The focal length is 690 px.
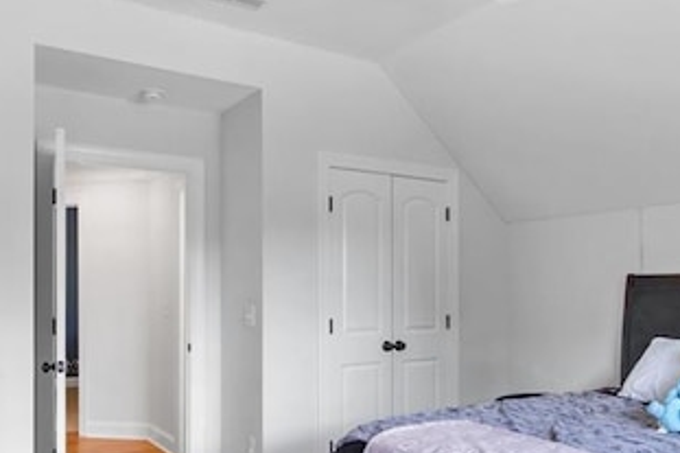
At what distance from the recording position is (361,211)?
439 centimetres

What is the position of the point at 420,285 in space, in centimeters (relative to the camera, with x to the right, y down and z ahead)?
(55, 40, 458)

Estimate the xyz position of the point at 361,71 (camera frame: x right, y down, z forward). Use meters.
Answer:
(0.16, -0.95, 4.45)

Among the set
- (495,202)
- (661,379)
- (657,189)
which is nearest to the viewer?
(661,379)

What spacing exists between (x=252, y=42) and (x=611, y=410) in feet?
9.01

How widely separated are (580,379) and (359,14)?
261 centimetres

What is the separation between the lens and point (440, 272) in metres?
4.67

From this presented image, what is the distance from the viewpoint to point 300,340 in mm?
4071

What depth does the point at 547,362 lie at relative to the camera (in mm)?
4587

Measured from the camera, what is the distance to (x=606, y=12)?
10.1ft

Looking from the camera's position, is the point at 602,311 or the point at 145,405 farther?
the point at 145,405

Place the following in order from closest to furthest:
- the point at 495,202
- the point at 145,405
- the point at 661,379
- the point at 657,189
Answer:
the point at 661,379 → the point at 657,189 → the point at 495,202 → the point at 145,405

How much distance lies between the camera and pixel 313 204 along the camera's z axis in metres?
4.21

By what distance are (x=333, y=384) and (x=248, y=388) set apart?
1.65 feet

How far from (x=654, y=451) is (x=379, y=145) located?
9.01 feet

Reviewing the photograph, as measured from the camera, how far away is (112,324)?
5.92 m

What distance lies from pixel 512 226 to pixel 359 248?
1.29 meters

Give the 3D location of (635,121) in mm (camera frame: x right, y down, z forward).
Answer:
(1540, -545, 3509)

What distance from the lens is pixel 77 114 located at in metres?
4.24

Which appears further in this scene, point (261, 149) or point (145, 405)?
point (145, 405)

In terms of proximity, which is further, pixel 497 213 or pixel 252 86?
pixel 497 213

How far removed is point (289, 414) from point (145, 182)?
264cm

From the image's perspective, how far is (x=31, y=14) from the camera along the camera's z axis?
3542 mm
